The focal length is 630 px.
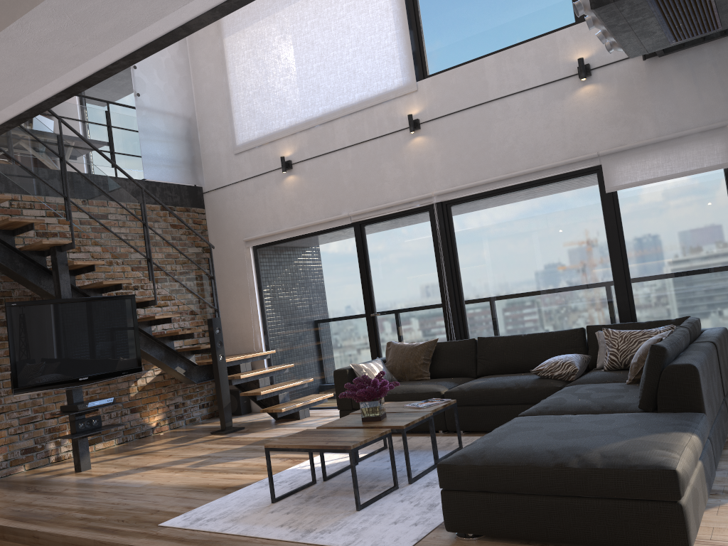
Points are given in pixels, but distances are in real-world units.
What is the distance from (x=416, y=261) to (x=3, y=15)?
4.78m

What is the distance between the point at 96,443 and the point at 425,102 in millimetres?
4861

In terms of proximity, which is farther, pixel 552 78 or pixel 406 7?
pixel 406 7

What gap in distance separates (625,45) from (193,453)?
15.4 ft

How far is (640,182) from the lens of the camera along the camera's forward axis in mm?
5275

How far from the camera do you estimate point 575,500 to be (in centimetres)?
249

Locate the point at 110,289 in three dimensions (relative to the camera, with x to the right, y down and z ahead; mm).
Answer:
(-2461, 68, 6121)

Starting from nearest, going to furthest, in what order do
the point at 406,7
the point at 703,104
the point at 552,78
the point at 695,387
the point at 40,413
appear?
1. the point at 695,387
2. the point at 703,104
3. the point at 552,78
4. the point at 40,413
5. the point at 406,7

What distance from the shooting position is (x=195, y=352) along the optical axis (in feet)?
23.1

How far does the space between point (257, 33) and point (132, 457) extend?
5000 millimetres

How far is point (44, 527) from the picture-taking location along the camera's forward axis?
12.8 ft

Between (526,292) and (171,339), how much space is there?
3.76m

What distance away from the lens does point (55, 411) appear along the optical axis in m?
6.21

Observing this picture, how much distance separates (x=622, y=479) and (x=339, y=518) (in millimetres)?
1513

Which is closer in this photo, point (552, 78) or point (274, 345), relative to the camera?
point (552, 78)

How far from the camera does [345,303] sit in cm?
710

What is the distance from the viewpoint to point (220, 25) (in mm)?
7914

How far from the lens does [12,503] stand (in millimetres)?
4665

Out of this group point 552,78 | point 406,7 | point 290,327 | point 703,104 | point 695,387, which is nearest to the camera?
point 695,387

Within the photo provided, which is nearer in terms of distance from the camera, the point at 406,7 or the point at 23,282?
the point at 23,282

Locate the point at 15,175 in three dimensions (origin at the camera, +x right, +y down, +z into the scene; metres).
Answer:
(-2.89, -0.89, 5.23)

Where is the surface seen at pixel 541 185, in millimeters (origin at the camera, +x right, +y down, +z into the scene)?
(1637, -900, 5817)

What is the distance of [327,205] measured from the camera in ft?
23.3
